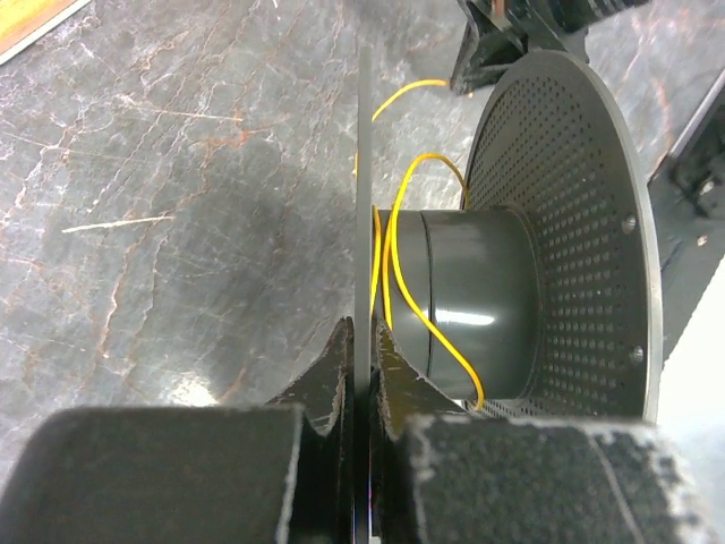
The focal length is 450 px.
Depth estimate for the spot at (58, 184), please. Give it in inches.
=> 11.6 inches
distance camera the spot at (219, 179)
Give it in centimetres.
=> 32.3 centimetres
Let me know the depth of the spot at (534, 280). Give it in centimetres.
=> 15.9 centimetres
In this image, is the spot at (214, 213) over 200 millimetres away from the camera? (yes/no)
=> Yes
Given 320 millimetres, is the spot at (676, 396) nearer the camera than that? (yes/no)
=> No
